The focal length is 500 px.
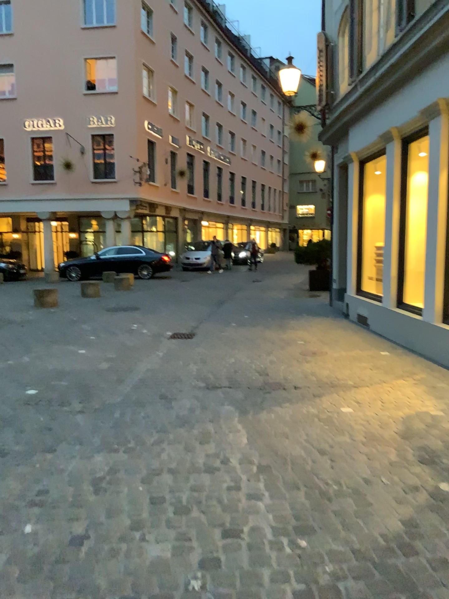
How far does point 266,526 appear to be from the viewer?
2.25m

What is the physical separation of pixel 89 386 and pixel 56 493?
2.08 meters

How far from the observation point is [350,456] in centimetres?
296

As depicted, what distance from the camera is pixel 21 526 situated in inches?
90.2

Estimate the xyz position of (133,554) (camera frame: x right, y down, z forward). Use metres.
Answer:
(-0.38, 1.09, 2.07)

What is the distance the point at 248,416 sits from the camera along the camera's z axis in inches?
146

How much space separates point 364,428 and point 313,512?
3.88ft

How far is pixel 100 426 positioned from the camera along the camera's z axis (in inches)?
142

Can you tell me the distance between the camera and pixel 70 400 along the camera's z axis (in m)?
4.24

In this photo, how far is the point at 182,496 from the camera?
2539 mm

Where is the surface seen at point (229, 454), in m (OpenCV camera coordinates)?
(0.03, 0.99, 3.04)

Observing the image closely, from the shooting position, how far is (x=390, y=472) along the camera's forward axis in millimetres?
2740

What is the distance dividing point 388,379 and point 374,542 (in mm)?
2667

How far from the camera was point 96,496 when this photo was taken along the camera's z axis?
257 centimetres

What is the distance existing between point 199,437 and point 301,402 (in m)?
1.04

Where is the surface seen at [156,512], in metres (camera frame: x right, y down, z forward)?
(-0.32, 1.06, 2.39)
